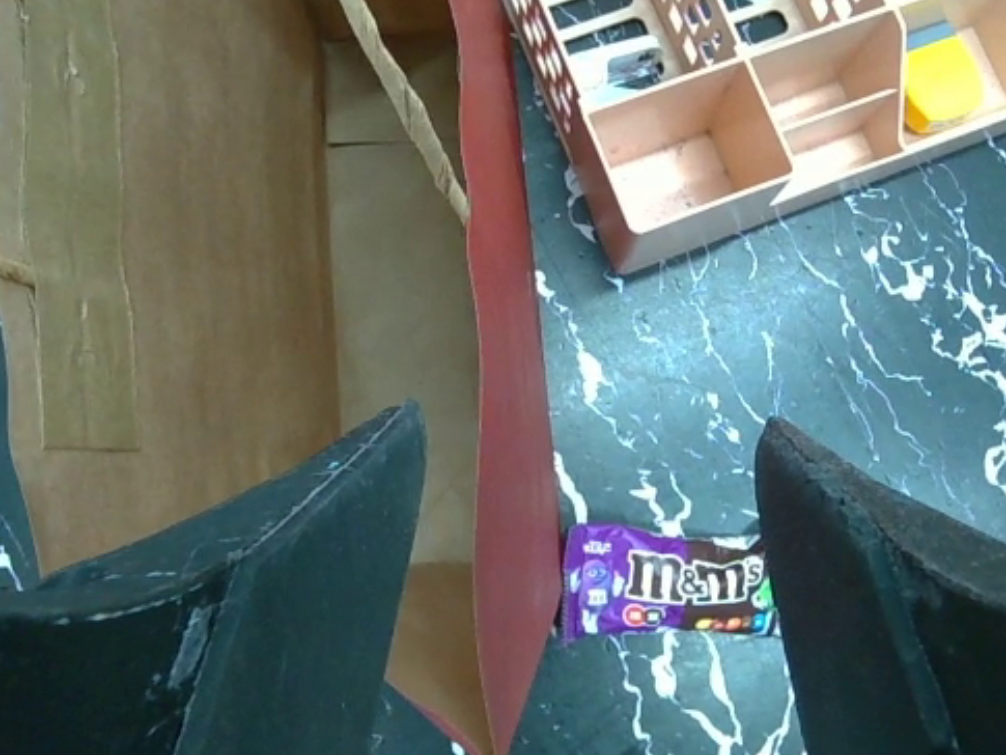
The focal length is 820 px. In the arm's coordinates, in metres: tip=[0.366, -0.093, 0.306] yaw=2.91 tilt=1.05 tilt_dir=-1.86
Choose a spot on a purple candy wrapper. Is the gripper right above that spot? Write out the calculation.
Purple candy wrapper: pixel (631, 579)
Spot straight below the gripper: (548, 459)
Gap right in the picture ~ 0.041 m
Gap up in the picture ~ -0.058 m
Picture right, in the arm's axes = (cos(yaw), sin(yaw)) = (cos(2.91), sin(2.91)) = (-0.973, 0.230)
Picture up, in the arm's axes = (-sin(yaw), cos(yaw)) = (-0.230, -0.973)
Move = gap right * picture right + gap up * picture up = 0.041 * (-0.973, 0.230) + (-0.058) * (-0.230, -0.973) = (-0.027, 0.066) m
New position = tip + move = (0.366, -0.093) + (-0.027, 0.066) = (0.339, -0.027) m
Distance to move = sqrt((-0.027)**2 + 0.066**2) = 0.071 m
Lined up (within 0.02 m)? 0.071 >= 0.02, so no
